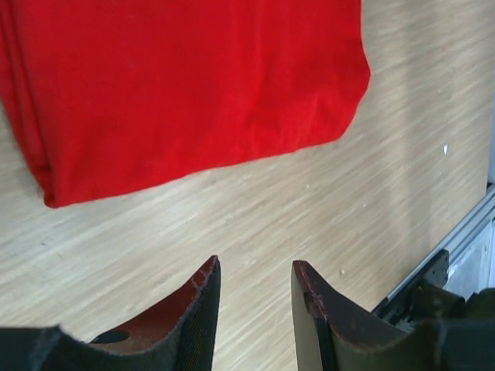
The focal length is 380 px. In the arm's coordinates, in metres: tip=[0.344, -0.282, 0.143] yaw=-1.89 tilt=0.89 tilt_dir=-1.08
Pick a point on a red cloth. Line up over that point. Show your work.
Red cloth: pixel (134, 87)
Going straight down, the gripper lands at: (129, 202)
Offset right in the image ≈ 0.003 m
Offset up in the image ≈ 0.070 m
Image right, in the arm's axes = (cos(yaw), sin(yaw)) = (cos(-1.89), sin(-1.89)) = (-0.314, -0.949)
Image up, in the arm's axes = (-sin(yaw), cos(yaw)) = (0.949, -0.314)
Move = offset right × image right + offset up × image up = 0.003 × (-0.314, -0.949) + 0.070 × (0.949, -0.314) = (0.065, -0.025) m
Goal = tip + move = (0.344, -0.282) + (0.065, -0.025) = (0.409, -0.307) m
Length of the move = √(0.065² + (-0.025)²) = 0.070 m
Lined up to begin with (within 0.02 m)? 0.070 ≥ 0.02, so no
